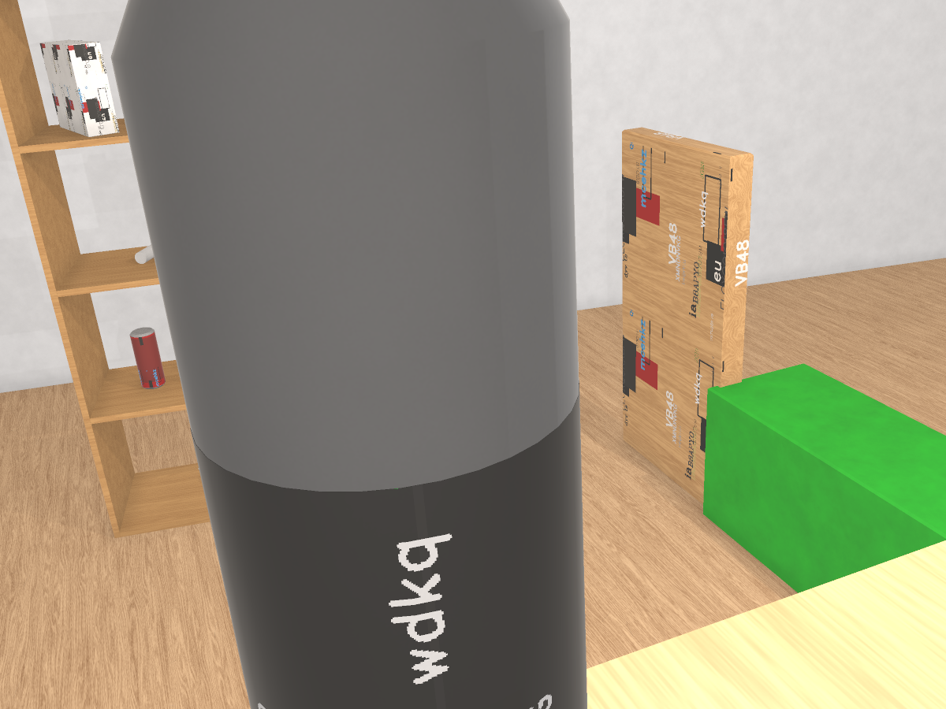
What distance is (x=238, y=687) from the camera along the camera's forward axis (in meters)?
1.600

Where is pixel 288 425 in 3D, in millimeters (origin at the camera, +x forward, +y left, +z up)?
(167, 34, -13)

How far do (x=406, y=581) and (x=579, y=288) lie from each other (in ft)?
9.894

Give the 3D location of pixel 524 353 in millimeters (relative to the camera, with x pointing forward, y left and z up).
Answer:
(173, -10, 0)

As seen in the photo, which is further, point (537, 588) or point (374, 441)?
point (537, 588)

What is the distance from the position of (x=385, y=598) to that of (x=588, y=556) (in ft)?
5.767

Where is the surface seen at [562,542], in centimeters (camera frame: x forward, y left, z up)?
(19.9, -2.0, -4.1)

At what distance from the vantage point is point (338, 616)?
18.2 centimetres

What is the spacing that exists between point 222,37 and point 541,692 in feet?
0.495

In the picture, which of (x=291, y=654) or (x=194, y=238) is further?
(x=291, y=654)

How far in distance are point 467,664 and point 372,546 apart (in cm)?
3.6

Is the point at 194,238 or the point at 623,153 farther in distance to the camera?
the point at 623,153

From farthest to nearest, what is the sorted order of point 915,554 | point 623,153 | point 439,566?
1. point 623,153
2. point 915,554
3. point 439,566

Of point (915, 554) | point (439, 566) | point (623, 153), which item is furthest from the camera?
point (623, 153)

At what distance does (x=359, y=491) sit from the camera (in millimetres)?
170

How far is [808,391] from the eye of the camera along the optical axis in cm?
181.4

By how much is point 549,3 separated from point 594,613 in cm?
166.1

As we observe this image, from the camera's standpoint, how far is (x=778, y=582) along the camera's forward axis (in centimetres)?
176.1

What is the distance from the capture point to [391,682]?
0.188 m

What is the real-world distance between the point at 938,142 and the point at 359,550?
3.584m

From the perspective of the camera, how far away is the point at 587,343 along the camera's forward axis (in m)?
2.913

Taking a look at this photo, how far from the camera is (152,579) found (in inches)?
75.18

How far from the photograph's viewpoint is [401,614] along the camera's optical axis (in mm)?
181
